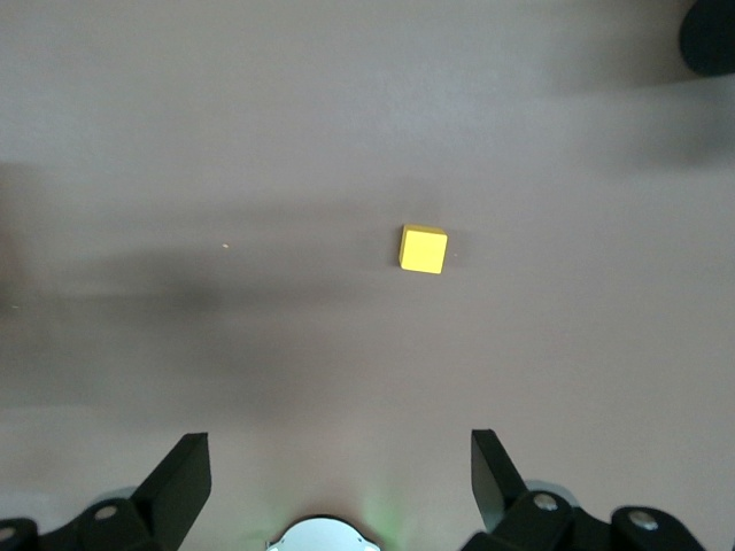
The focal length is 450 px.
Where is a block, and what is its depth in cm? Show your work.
Pixel: (422, 250)
Opposite edges: (400, 246), (444, 253)
Span in pixels = √((444 - 400)² + (253 - 246)²) = 45 px
Real span ≈ 5.4 cm
Distance = focal length · real span / span in pixels = 450 · 5.4 / 45 = 54.0 cm
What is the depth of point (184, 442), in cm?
15.9
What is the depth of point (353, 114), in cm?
54.4
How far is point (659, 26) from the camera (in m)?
0.513
